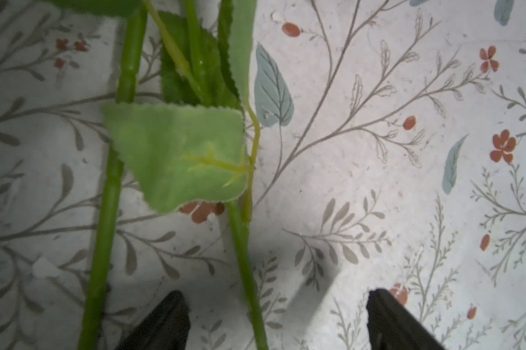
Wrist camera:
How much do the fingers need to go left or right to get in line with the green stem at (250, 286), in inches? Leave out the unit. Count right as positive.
-0.4

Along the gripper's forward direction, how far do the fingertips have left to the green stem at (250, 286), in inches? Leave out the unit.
0.3

